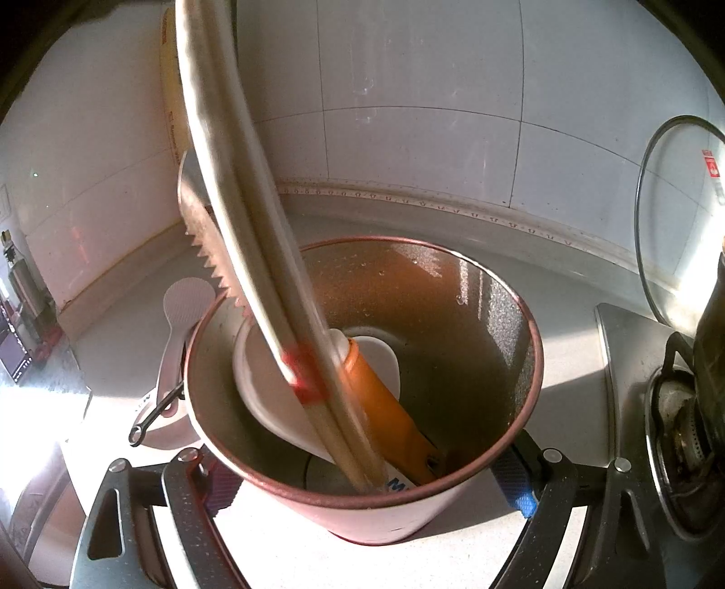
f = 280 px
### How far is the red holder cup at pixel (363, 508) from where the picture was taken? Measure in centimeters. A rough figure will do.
5

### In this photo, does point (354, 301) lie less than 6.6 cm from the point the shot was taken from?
no

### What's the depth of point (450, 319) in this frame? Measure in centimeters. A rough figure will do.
12

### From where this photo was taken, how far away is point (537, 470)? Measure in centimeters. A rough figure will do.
7

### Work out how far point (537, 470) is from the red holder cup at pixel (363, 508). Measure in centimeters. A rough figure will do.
6

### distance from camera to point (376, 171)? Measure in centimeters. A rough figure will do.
39

